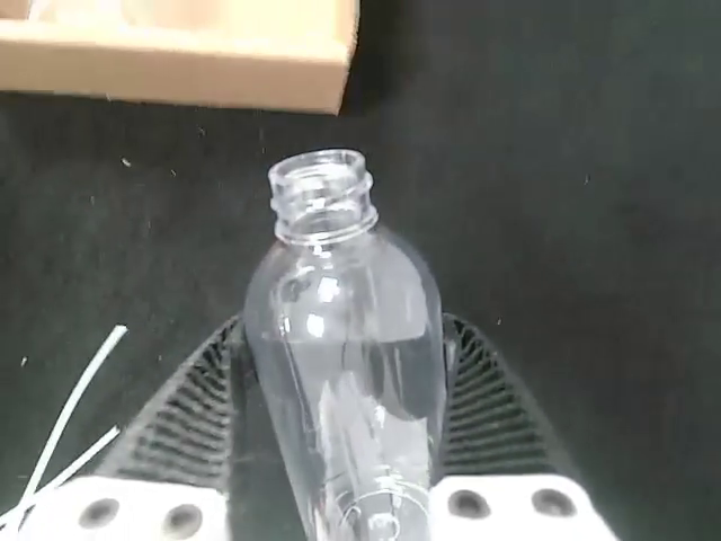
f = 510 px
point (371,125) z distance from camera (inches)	9.2
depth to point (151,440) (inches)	3.5
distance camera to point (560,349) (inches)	9.2
